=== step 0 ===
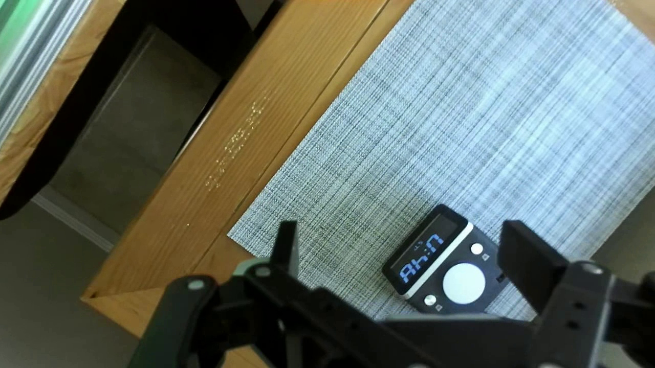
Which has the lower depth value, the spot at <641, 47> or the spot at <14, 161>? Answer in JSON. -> {"estimate": "spot at <14, 161>"}
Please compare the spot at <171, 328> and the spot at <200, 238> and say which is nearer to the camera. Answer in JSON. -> {"estimate": "spot at <171, 328>"}
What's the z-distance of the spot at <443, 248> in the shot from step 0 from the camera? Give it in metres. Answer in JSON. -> {"estimate_m": 0.344}
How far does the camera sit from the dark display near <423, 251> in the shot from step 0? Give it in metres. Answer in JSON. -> {"estimate_m": 0.366}
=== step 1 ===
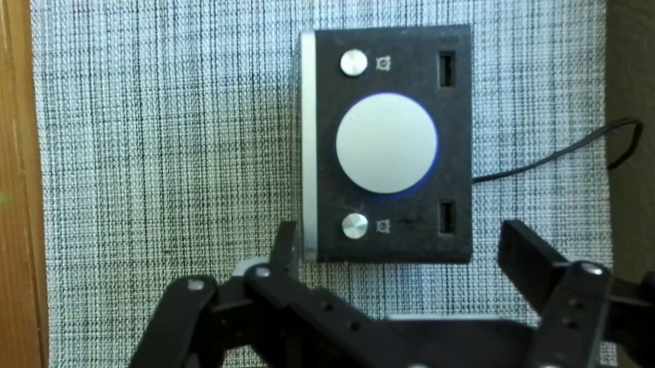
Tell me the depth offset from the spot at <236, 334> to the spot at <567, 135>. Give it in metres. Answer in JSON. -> {"estimate_m": 0.091}
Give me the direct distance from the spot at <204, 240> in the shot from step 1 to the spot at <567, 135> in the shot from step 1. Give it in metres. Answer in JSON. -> {"estimate_m": 0.213}
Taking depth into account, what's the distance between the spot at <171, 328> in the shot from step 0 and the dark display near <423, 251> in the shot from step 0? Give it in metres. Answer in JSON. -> {"estimate_m": 0.307}
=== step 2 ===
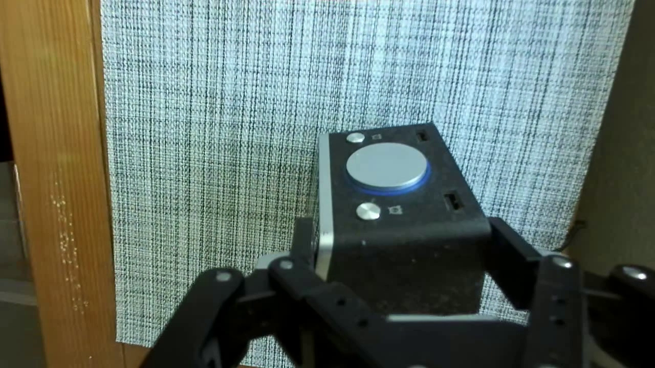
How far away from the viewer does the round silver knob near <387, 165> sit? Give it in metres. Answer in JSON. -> {"estimate_m": 0.176}
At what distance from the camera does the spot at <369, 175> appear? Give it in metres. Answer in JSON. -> {"estimate_m": 0.171}
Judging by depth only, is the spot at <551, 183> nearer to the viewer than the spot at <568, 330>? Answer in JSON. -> {"estimate": false}
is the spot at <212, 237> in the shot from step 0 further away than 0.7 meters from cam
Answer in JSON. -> {"estimate": false}
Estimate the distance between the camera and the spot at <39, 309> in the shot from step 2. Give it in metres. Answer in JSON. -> {"estimate_m": 0.333}
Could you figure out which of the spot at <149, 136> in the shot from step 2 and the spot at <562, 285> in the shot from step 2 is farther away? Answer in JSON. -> {"estimate": "spot at <149, 136> in the shot from step 2"}
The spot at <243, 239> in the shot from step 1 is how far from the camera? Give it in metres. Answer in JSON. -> {"estimate_m": 0.218}
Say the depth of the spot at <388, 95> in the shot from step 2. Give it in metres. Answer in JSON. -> {"estimate_m": 0.243}
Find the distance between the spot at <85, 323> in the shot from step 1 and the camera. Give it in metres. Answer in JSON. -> {"estimate_m": 0.228}
